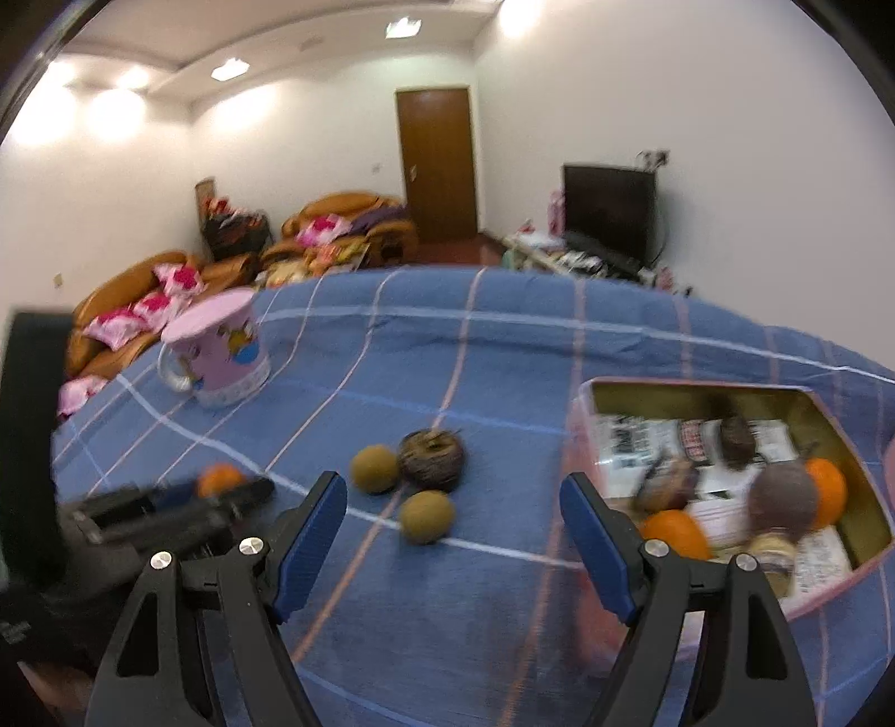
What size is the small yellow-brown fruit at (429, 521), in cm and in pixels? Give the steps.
Physical size ≈ 2.4 cm
Endpoints: (413, 495), (440, 538)
Size in pixels = √((440 - 413)² + (538 - 495)²) = 51 px
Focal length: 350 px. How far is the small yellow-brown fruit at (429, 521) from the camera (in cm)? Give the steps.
Distance from the camera = focal length · physical size / size in pixels = 350 · 2.4 / 51 = 16.5 cm
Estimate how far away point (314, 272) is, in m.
1.748
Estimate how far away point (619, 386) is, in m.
0.186
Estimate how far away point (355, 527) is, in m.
0.168
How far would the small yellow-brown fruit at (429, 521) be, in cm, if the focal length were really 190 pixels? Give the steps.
Distance from the camera = focal length · physical size / size in pixels = 190 · 2.4 / 51 = 8.9 cm
